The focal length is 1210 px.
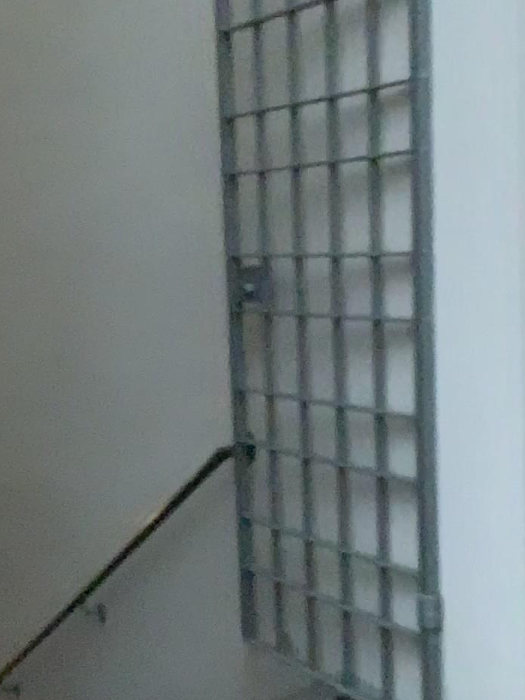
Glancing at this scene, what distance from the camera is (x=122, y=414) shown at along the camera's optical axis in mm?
4590

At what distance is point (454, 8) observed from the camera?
8.43 ft

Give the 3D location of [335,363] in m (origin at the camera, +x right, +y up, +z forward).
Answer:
(0.19, -0.04, 3.12)

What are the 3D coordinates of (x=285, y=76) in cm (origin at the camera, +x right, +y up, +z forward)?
(6, 72, 322)

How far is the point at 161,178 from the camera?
4.08 meters

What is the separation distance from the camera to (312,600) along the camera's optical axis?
10.9 ft

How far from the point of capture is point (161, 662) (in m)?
4.43

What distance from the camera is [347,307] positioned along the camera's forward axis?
305cm

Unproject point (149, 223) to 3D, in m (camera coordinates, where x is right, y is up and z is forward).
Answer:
(-0.39, 0.44, 4.19)

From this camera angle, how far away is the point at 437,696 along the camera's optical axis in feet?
9.35

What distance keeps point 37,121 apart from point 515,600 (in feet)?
10.4

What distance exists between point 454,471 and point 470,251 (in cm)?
49

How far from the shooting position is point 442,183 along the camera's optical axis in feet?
8.75

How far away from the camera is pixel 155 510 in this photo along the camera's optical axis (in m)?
4.35
